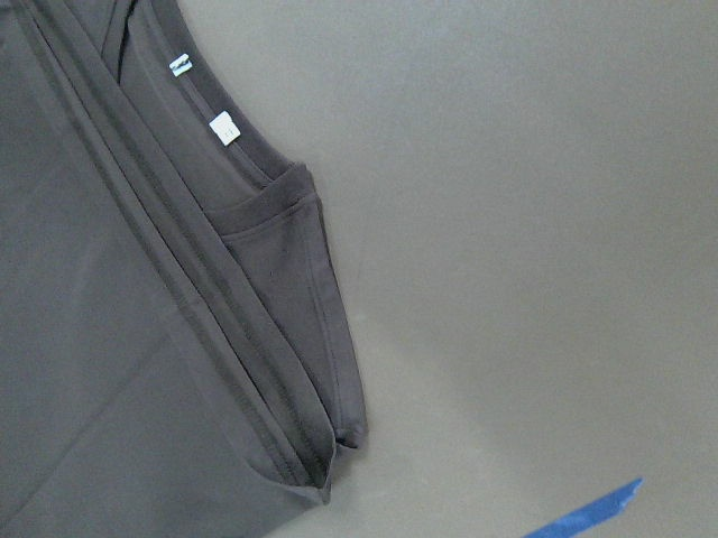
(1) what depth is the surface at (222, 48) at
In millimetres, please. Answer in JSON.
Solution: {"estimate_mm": 321}
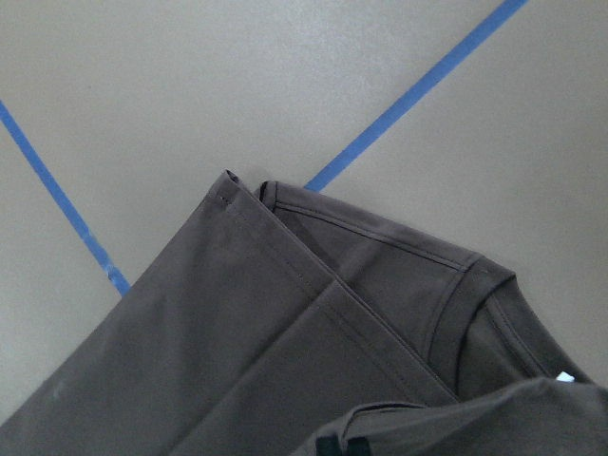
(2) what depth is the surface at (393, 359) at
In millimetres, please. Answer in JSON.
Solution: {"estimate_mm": 268}
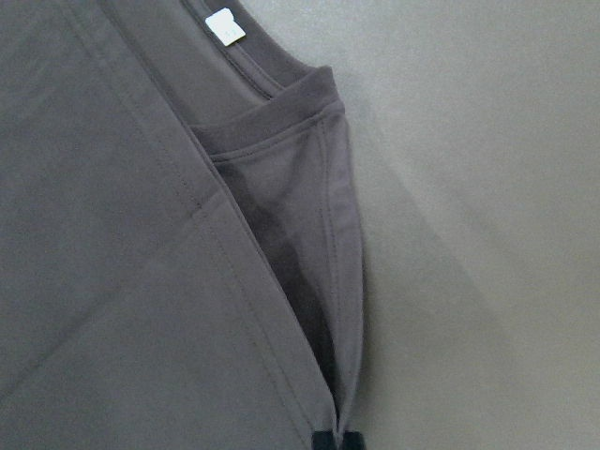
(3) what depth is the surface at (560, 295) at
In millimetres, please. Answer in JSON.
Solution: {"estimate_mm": 184}
